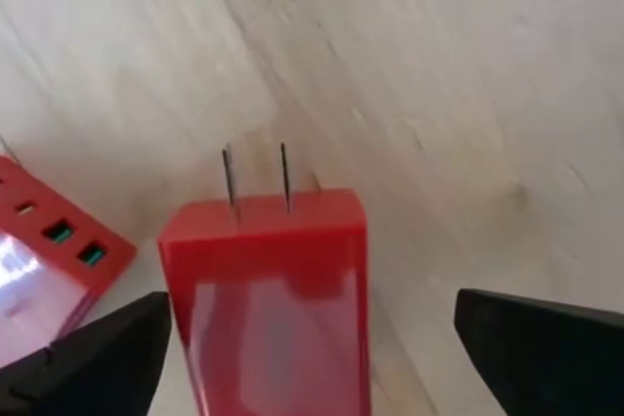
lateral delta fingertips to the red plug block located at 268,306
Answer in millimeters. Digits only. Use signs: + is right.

-13

